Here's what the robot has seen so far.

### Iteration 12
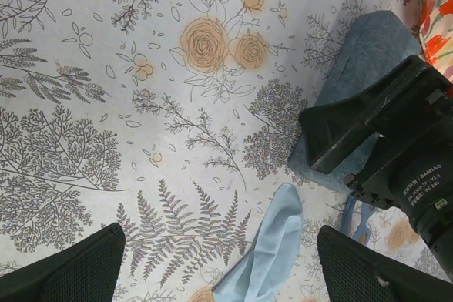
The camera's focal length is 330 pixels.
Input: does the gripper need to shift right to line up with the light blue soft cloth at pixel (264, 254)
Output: yes
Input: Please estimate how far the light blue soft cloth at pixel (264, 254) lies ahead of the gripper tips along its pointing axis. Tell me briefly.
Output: That'd be 0.081 metres.

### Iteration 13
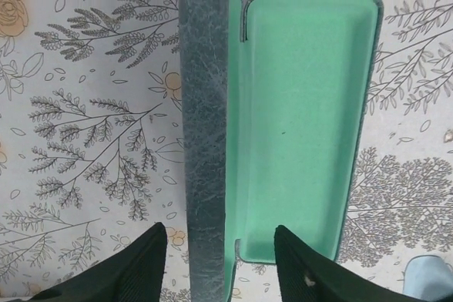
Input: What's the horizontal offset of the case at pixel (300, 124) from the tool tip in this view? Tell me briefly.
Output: About 0.046 metres right.
